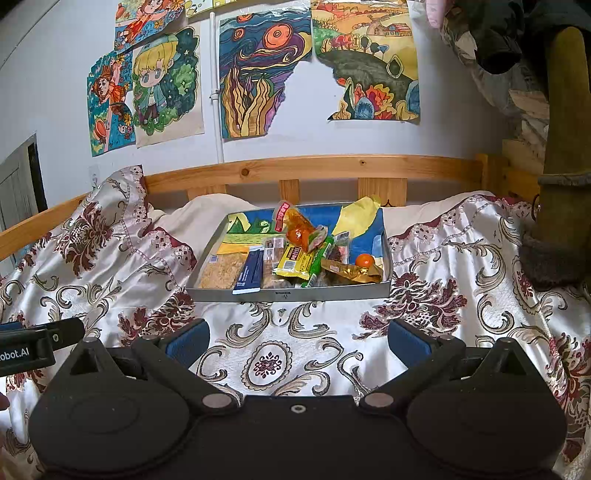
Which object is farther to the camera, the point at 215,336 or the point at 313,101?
the point at 313,101

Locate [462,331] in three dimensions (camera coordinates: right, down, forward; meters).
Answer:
(0.196, 0.091, 0.281)

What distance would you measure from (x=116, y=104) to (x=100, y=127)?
0.11 meters

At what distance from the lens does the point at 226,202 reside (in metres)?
0.64

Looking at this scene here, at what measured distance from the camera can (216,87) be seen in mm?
615

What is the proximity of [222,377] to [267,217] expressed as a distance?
39.1cm

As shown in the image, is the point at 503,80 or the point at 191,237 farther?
the point at 191,237

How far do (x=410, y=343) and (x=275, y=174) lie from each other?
585mm

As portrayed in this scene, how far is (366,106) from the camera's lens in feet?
1.94

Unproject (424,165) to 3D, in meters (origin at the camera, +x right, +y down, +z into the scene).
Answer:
(0.287, -0.206, 0.565)

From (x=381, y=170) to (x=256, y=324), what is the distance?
1.415 ft

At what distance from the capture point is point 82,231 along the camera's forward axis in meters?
0.43

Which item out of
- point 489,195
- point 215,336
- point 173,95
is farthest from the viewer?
point 173,95

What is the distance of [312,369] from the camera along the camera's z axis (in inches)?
11.52

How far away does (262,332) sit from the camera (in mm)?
373

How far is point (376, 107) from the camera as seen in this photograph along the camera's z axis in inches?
23.22

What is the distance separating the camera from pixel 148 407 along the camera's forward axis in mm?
47

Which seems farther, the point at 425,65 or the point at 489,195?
the point at 425,65

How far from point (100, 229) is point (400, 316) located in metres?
0.61

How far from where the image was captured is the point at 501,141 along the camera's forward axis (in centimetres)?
54.5

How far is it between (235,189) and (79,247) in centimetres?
39.9

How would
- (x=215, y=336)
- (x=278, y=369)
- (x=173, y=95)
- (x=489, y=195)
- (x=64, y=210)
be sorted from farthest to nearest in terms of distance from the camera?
(x=173, y=95) → (x=64, y=210) → (x=489, y=195) → (x=215, y=336) → (x=278, y=369)

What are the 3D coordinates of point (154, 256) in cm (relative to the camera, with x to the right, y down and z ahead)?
(-28.9, 0.2, 50.2)
